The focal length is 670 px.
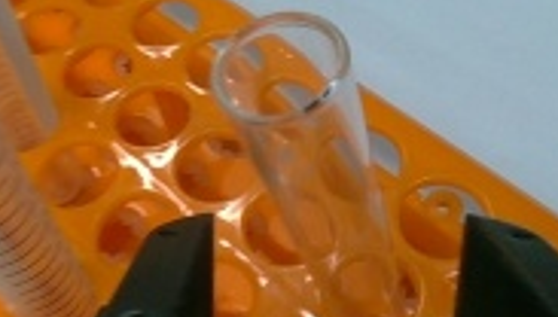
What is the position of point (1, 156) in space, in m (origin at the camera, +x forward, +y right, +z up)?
(0.096, -0.041, 0.000)

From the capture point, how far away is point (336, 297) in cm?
11.5

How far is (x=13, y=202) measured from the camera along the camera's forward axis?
0.101 metres

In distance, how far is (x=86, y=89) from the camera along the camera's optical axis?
0.170 m

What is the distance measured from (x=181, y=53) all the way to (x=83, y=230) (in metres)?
0.054

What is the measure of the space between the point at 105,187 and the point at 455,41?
137 mm

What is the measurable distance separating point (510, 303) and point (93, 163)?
0.103 meters

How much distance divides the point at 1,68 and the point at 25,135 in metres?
0.021

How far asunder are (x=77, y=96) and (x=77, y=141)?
16mm

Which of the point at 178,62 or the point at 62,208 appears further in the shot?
the point at 178,62

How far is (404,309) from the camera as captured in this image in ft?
0.415

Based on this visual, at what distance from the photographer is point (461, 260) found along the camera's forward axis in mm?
95

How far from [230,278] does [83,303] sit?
0.029 metres

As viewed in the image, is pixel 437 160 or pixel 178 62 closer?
pixel 437 160

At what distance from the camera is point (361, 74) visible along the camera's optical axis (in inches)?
8.87

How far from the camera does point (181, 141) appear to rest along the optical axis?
0.152 metres

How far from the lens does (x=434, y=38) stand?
233 millimetres

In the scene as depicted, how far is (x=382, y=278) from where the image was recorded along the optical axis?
107 mm

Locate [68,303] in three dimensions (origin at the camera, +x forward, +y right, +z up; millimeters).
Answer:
(123, -40, -27)

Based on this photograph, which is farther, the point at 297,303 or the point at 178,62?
the point at 178,62

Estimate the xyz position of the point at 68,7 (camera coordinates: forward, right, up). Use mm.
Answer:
(183, -57, 41)
